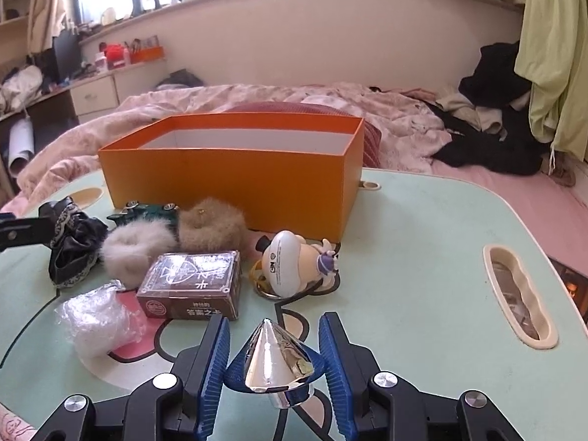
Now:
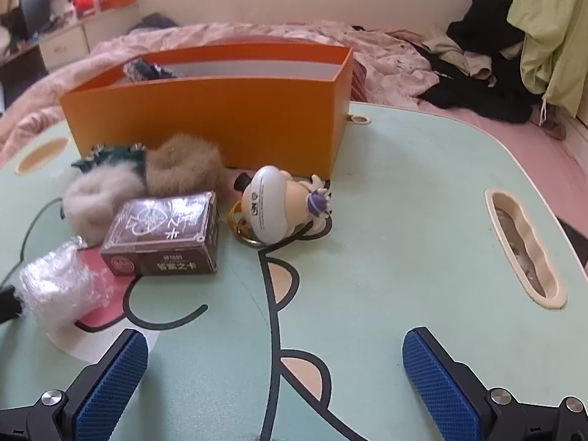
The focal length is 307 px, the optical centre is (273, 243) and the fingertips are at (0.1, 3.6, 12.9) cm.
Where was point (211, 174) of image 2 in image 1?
[236, 235]
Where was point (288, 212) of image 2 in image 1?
[301, 271]
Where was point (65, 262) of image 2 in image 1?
[105, 300]
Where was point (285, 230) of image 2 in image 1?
[298, 286]
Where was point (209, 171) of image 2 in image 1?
[234, 233]
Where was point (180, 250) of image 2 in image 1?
[208, 299]
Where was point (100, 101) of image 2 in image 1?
[134, 159]
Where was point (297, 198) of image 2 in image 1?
[309, 259]
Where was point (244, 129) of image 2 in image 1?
[265, 196]
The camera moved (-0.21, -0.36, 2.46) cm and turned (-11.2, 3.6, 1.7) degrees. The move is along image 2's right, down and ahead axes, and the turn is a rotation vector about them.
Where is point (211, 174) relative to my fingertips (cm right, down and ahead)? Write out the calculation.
In image 1: (236, 235)
Lens distortion: small
With the camera's turn undone = (236, 235) rotated by (11.2, -3.6, -1.7) degrees = (214, 175)
Shift in x = 214 - 211 = 3 px, too small to triangulate
Estimated depth ≈ 16.2 cm
Right of the camera ≈ -3.4 cm
Down from the camera ≈ -3.8 cm
From the fingertips = (right, down, depth) - fingertips = (-3.4, -3.8, 16.2) - (0.1, 3.6, 12.9) = (-3.5, -7.4, 3.3) cm
Would the fingertips close on that exact spot? no
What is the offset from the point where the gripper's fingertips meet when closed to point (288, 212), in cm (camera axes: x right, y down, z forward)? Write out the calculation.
In image 1: (301, 271)
Lens distortion: small
With the camera's turn undone = (301, 271) rotated by (11.2, -3.6, -1.7) degrees = (282, 210)
Shift in x = 282 - 288 = -6 px, too small to triangulate
Estimated depth ≈ 14.0 cm
Right of the camera = (x - centre x) * depth / focal length = (288 - 273) * 14.0 / 307 = 0.7 cm
Down from the camera = (y - centre y) * depth / focal length = (212 - 243) * 14.0 / 307 = -1.4 cm
From the fingertips = (right, down, depth) - fingertips = (0.7, -1.4, 14.0) - (0.1, 3.6, 12.9) = (0.6, -5.0, 1.1) cm
Would the fingertips close on that exact spot? no
